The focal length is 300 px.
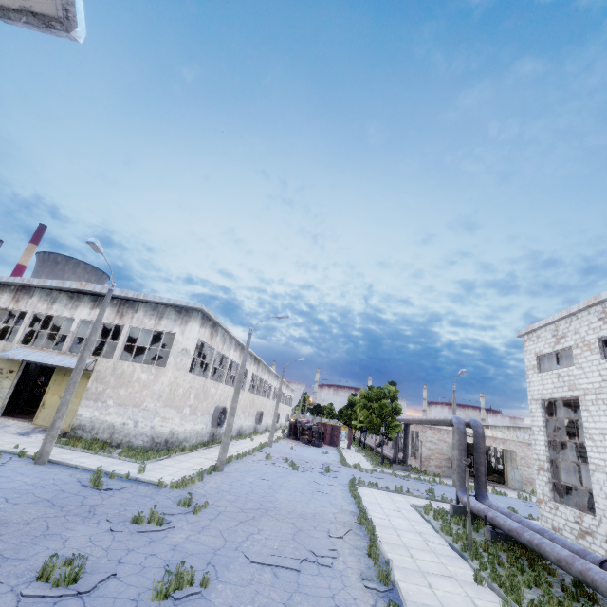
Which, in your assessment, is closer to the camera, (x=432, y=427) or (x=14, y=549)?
(x=14, y=549)

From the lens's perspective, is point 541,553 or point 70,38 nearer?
point 70,38

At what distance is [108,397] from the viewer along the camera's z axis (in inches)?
816

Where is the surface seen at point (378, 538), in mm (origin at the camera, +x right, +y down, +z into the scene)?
(2776, 8641, 11172)

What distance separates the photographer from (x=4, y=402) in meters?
21.2

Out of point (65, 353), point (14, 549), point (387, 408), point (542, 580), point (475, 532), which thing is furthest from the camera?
point (387, 408)

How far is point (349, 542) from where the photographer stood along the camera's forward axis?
35.1ft

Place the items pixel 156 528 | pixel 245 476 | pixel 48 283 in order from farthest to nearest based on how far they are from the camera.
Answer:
pixel 48 283 → pixel 245 476 → pixel 156 528

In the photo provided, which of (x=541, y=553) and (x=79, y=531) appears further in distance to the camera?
(x=541, y=553)

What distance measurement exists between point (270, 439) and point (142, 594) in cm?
2915

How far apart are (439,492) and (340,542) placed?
1707 centimetres

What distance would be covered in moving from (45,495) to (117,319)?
1454 centimetres

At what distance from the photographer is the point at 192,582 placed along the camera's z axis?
6.71 meters

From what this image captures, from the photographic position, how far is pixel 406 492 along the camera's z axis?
2073 centimetres

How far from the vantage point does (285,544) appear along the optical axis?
9656 millimetres

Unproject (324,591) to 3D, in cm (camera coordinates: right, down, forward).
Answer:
(52, 706, 745)

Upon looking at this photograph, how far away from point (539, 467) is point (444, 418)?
5179 millimetres

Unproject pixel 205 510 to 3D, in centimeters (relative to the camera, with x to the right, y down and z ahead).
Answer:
(-369, 779, 1141)

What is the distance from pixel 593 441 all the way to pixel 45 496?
22186 mm

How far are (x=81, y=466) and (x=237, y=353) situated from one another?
19.0 meters

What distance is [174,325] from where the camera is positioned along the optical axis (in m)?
22.2

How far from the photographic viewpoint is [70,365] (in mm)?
20188

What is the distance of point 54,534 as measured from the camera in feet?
26.0
